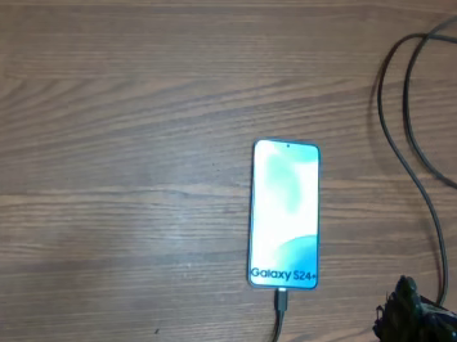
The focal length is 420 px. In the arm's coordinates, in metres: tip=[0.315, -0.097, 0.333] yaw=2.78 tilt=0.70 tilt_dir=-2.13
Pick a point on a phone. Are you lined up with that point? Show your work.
Phone: pixel (285, 228)
Where the gripper would land, going straight down: (135, 270)
Error right in the picture ≈ 0.157 m
Error up in the picture ≈ 0.046 m
Picture right, in the arm's axes = (cos(yaw), sin(yaw)) = (cos(2.78), sin(2.78)) = (-0.935, 0.354)
Picture up, in the arm's axes = (-sin(yaw), cos(yaw)) = (-0.354, -0.935)
Move = error right · picture right + error up · picture up = 0.157 · (-0.935, 0.354) + 0.046 · (-0.354, -0.935) = (-0.163, 0.013) m
Target = tip + move = (0.315, -0.097) + (-0.163, 0.013) = (0.152, -0.084) m
Length of the move = √((-0.163)² + 0.013²) = 0.164 m
Lined up (within 0.02 m)? 0.164 ≥ 0.02, so no
